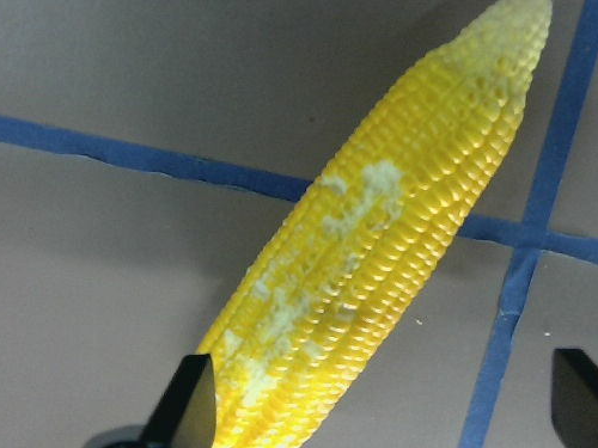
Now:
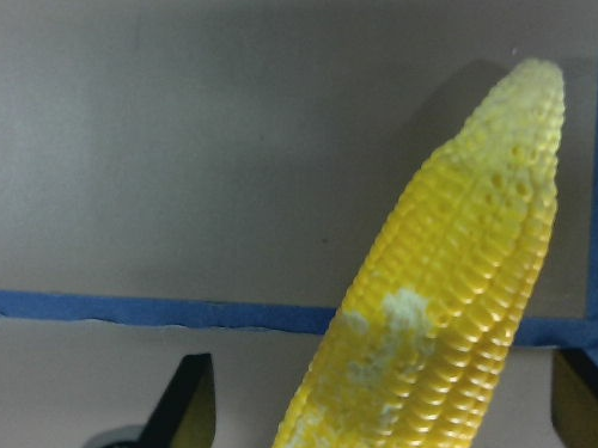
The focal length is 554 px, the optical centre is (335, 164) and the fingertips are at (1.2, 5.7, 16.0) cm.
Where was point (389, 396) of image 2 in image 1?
[355, 246]
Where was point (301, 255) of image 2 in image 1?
[288, 128]
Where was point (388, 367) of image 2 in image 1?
[358, 224]
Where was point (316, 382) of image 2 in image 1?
[291, 231]
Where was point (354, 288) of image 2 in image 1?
[337, 159]
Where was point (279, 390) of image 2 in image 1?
[246, 243]
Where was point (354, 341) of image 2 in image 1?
[331, 200]
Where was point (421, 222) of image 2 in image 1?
[408, 109]
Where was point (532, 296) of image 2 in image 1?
[485, 190]
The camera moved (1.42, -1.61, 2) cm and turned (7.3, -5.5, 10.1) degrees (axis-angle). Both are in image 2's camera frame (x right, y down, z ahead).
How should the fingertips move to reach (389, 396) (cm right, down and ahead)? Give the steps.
In image 1: (355, 246)
Lens distortion: small
Without the rotation = (355, 246) rotated by (-7.3, 5.5, -10.1) degrees = (431, 311)
Parallax in y = 311 - 396 = -85 px
Pixels from centre = 311 - 164 = 147 px
Depth = (focal length * move down - pixels from centre * move ahead) / parallax = (554 * (-1.61) - 147 * 2) / (-85) = (-891.94 - 294) / (-85) = -1185.94 / (-85) = 14.0 cm
Right of the camera = (x - centre x) * depth / focal length = (389 - 335) * 14.0 / 554 = 1.4 cm
Down from the camera = (y - centre y) * depth / focal length = (396 - 164) * 14.0 / 554 = 5.9 cm
Offset = (right, down, depth) - fingertips = (1.4, 5.9, 14.0) - (1.2, 5.7, 16.0) = (0.2, 0.2, -2.0) cm
If I closed now, would that point be between the fingertips? yes
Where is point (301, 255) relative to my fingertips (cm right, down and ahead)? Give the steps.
In image 1: (288, 128)
Lens distortion: small
Without the rotation = (288, 128) rotated by (-7.3, 5.5, -10.1) degrees = (342, 202)
Parallax in y = 202 - 255 = -53 px
Pixels from centre = 202 - 164 = 38 px
Depth = (focal length * move down - pixels from centre * move ahead) / parallax = (554 * (-1.61) - 38 * 2) / (-53) = (-891.94 - 76) / (-53) = -967.94 / (-53) = 18.3 cm
Right of the camera = (x - centre x) * depth / focal length = (301 - 335) * 18.3 / 554 = -1.1 cm
Down from the camera = (y - centre y) * depth / focal length = (255 - 164) * 18.3 / 554 = 3.0 cm
Offset = (right, down, depth) - fingertips = (-1.1, 3.0, 18.3) - (1.2, 5.7, 16.0) = (-2.3, -2.7, 2.3) cm
If I closed now, would that point be between the fingertips? no
